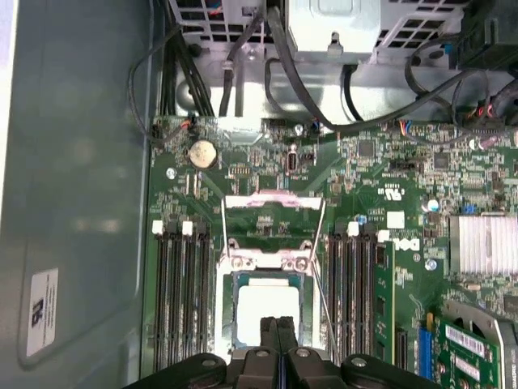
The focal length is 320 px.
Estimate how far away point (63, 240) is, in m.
0.137
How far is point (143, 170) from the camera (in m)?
0.233
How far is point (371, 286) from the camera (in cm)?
23.2
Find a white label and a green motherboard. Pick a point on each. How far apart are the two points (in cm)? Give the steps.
White label: at (44, 284), depth ≈ 12.4 cm
Green motherboard: at (272, 211), depth ≈ 24.0 cm
Offset in the image plane ≈ 9.7 cm
Depth offset = 24.0 − 12.4 = 11.6 cm
Straight-line distance = √(offset in the image plane² + depth offset²) = √(9.7² + 11.6²) = 15.1 cm
